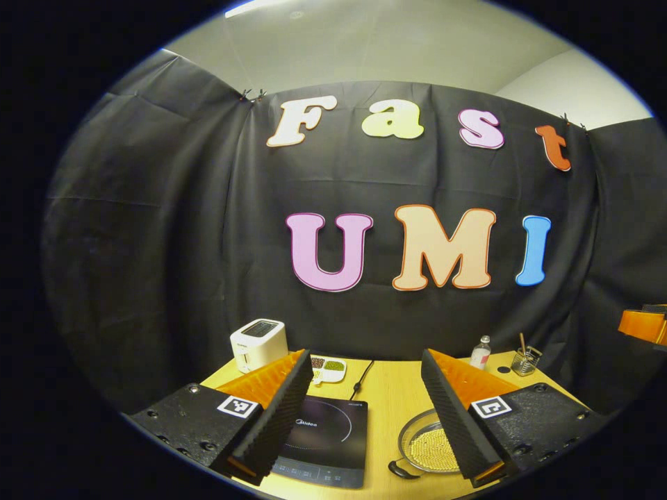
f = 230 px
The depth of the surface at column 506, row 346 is 0.585 m.
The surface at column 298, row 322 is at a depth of 0.791 m.
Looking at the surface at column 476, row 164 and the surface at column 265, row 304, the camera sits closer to the surface at column 476, row 164.
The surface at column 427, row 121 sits 0.645 m from the camera.
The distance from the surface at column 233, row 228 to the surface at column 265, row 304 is 0.366 m.
